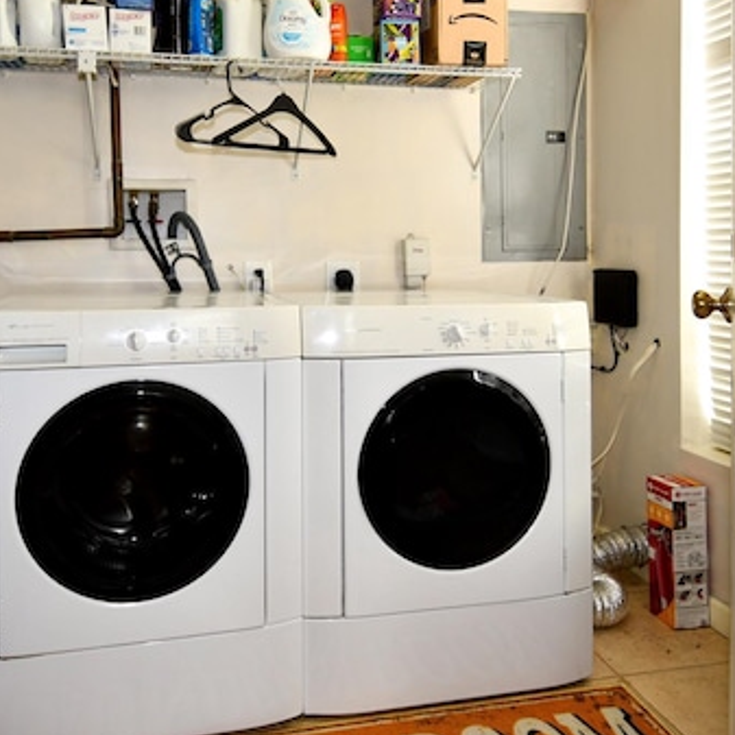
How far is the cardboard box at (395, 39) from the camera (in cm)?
227.1
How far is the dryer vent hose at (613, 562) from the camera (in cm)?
229.1
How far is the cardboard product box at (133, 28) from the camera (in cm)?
208.0
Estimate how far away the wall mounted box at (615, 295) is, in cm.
254.1
